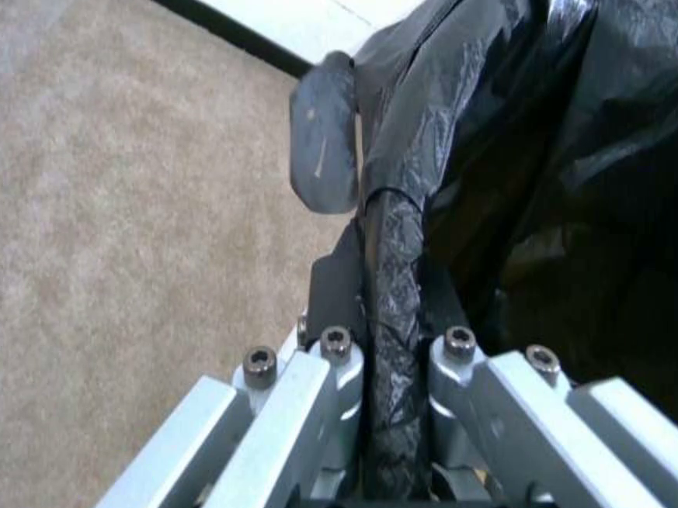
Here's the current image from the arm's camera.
sensor-to-pixel (190, 242) distance: 25.9 inches.
more distant: pixel (500, 4) or pixel (149, 278): Pixel (149, 278).
viewer distance to pixel (101, 254): 22.5 inches.
depth at pixel (200, 85): 34.2 inches.
nearer to lens (pixel (655, 75) / pixel (275, 304)): Pixel (655, 75).
